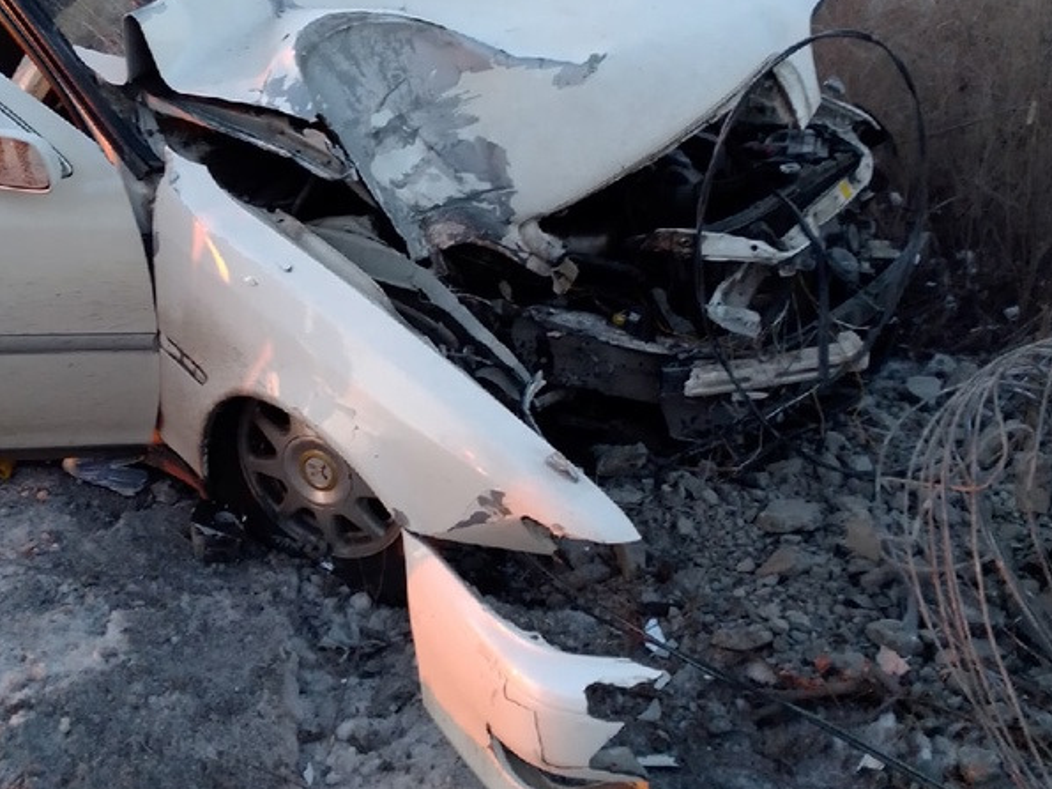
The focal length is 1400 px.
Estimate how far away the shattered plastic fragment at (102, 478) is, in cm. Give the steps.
Endpoints: (62, 467), (152, 481)
Real size ≈ 23.8 cm
Size in pixels = √((152 − 62)² + (481 − 467)²) = 91 px
Distance = focal length × real size / size in pixels = 1400 × 23.8 / 91 = 366.2 cm
